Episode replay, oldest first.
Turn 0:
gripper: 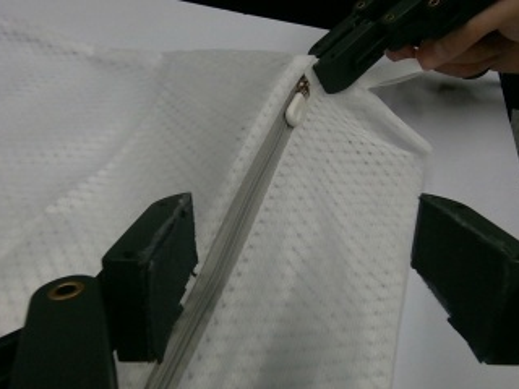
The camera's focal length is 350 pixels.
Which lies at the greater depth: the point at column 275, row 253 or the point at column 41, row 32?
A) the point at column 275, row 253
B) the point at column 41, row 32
B
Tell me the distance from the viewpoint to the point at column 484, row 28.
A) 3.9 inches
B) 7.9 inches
B
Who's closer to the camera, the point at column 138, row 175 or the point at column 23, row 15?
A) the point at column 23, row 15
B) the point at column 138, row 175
B
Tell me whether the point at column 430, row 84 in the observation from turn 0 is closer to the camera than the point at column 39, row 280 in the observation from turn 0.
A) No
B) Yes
A
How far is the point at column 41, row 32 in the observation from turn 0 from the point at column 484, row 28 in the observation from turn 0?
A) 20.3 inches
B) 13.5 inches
B
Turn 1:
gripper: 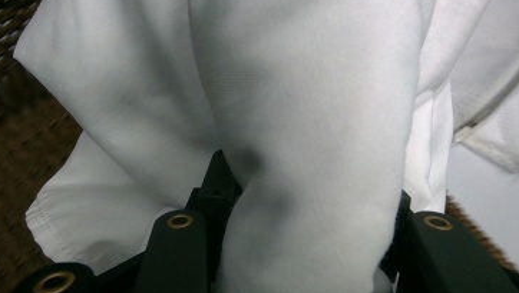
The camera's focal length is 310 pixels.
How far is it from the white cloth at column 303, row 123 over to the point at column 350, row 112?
0.4 inches
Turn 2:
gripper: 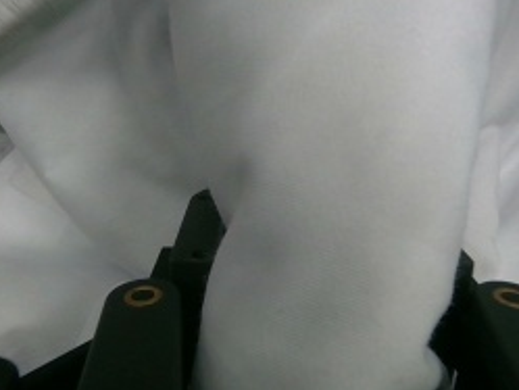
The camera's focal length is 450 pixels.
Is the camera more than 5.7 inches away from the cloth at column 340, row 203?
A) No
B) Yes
A
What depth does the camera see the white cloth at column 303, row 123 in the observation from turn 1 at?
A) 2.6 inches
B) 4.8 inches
A
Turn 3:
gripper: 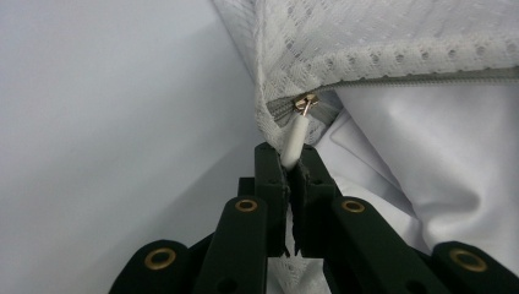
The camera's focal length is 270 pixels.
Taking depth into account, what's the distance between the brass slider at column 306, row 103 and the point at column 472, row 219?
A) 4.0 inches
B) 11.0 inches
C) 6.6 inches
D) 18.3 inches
A
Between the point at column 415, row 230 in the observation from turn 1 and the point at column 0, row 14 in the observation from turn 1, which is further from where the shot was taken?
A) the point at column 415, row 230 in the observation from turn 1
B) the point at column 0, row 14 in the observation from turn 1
B
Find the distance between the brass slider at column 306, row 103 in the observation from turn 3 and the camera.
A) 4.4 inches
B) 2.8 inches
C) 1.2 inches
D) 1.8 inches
A
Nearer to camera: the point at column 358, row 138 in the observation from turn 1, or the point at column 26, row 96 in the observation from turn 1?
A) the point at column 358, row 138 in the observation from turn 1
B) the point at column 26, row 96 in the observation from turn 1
A
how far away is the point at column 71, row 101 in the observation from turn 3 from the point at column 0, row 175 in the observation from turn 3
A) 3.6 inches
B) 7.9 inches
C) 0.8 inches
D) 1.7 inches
D
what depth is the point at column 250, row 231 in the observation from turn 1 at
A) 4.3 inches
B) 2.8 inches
B
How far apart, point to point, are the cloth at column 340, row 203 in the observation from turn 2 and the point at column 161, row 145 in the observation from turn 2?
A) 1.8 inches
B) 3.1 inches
B
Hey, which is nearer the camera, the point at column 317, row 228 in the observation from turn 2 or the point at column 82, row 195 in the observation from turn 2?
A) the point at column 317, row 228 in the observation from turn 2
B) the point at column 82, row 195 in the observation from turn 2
A
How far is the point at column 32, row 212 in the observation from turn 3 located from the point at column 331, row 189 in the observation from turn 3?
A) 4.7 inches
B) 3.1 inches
A
